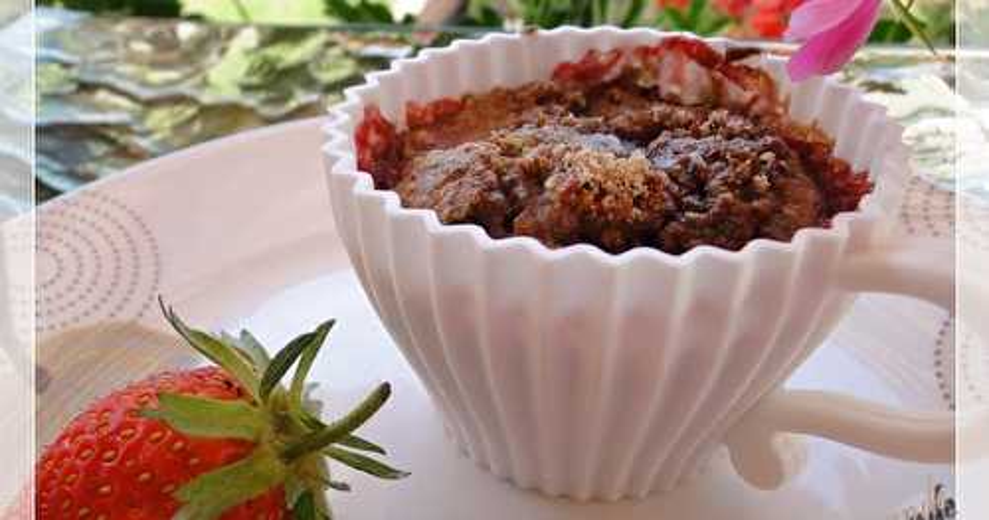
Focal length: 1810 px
Q1. how wide would u say the muffin at (606, 242) is
Answer in cm. A rough figure will do. Answer in a sentence.
A1. The real-world width of the muffin at (606, 242) is close to 7 centimetres.

Q2. How long is the teacup handle at (847, 412) please (cm)? A rough figure will do. Answer in a sentence.
A2. Taking its longest dimension, the teacup handle at (847, 412) measures about 4 centimetres.

Q3. Can I get the width of the white ceramic teacup at (633, 313) (cm)? A rough figure will do. Answer in a sentence.
A3. The physical width of the white ceramic teacup at (633, 313) comes out to 8 centimetres.

Q4. Measured side to side, is the teacup handle at (847, 412) larger than 1 centimetre?
A4. yes

Q5. Please tell me how long the muffin top at (618, 157) is. Answer in cm. A rough figure will do. Answer in a sentence.
A5. Along its longest axis, the muffin top at (618, 157) measures 7 centimetres.

